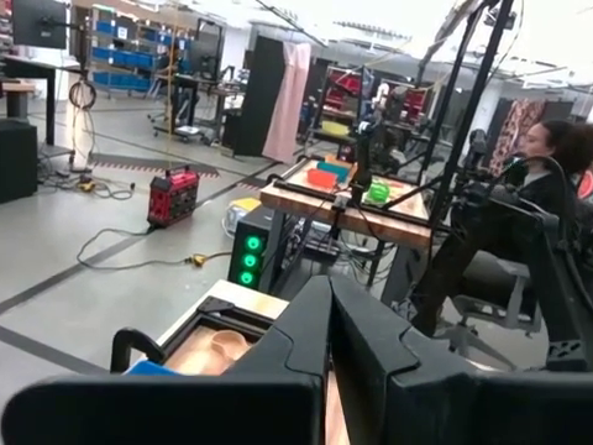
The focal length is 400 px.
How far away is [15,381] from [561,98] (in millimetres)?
5337

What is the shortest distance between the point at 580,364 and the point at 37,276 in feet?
8.38

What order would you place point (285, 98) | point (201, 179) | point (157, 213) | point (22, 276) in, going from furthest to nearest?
point (285, 98)
point (201, 179)
point (157, 213)
point (22, 276)

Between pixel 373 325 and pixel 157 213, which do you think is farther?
pixel 157 213

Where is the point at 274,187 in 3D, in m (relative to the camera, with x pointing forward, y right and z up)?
(1.878, -0.102, 0.164)

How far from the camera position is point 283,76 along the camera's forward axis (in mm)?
5185

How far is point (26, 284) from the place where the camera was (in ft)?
7.07

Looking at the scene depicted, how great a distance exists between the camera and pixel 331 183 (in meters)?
2.06

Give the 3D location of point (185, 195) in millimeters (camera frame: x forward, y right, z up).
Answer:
(3396, -940, 225)

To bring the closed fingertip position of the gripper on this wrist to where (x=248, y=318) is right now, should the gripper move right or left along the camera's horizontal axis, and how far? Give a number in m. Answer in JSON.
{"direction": "left", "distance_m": 0.107}

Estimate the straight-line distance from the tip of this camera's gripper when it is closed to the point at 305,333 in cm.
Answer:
3.9

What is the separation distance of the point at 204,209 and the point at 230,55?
269.9cm

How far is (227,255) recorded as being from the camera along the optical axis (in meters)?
2.99

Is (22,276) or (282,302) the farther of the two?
(22,276)

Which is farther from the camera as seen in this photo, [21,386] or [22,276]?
[22,276]

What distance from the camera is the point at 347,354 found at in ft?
0.27

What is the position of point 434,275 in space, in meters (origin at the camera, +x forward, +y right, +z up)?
(0.646, 0.222, -0.085)

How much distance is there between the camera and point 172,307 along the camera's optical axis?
7.380ft

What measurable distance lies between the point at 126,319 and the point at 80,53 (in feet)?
9.91

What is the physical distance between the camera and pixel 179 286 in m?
2.47

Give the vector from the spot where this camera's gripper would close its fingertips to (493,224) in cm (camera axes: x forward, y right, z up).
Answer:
(44.2, 26.2, 1.7)

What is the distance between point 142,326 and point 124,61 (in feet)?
15.86

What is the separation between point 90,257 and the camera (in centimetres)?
255.5

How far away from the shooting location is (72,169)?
3.84 metres

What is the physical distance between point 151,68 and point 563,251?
6.11 meters

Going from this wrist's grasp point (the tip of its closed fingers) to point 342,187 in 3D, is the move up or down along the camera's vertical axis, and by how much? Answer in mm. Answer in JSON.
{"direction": "up", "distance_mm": 200}

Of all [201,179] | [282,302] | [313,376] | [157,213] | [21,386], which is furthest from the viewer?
[201,179]
